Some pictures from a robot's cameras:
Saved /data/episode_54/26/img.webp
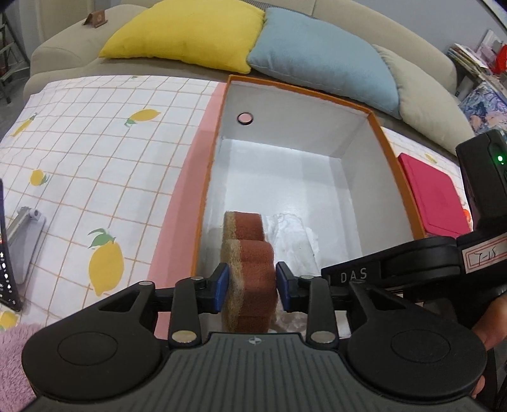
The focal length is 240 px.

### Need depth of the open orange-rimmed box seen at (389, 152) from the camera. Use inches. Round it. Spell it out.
Ten inches.

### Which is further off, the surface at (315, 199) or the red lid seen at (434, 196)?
The surface at (315, 199).

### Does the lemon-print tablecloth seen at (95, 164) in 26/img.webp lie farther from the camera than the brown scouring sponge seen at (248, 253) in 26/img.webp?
Yes.

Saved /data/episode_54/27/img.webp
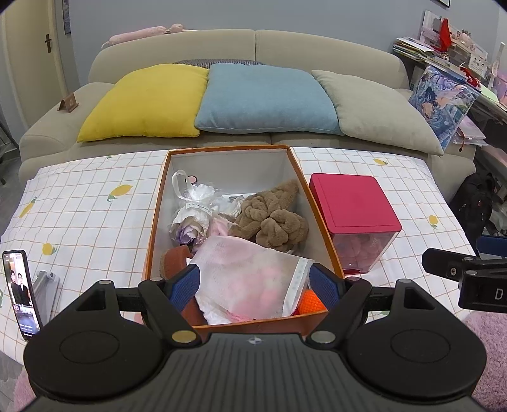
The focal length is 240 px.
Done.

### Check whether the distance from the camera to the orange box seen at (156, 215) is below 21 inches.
Yes.

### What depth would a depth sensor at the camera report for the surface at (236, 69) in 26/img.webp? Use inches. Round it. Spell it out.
Eighteen inches.

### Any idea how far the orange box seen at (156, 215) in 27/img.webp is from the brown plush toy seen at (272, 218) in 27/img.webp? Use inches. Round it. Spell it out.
Six inches.

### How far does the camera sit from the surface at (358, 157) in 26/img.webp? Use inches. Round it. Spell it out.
Thirteen inches.

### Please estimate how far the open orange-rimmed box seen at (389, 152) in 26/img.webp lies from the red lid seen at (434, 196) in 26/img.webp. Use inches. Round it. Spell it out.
Three inches.

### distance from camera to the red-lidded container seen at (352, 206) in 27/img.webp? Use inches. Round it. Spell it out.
Twelve inches.

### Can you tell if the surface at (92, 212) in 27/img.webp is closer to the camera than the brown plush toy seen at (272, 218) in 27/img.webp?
No.

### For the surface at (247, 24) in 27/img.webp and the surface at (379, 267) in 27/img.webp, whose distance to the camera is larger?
The surface at (247, 24) in 27/img.webp.

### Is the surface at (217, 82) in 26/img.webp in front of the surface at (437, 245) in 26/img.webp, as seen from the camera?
No.

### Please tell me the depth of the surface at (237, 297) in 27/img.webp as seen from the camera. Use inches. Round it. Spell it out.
Ten inches.

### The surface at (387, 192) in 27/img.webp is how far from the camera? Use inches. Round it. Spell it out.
Twenty inches.

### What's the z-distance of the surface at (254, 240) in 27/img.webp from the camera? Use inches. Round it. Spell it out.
Fourteen inches.

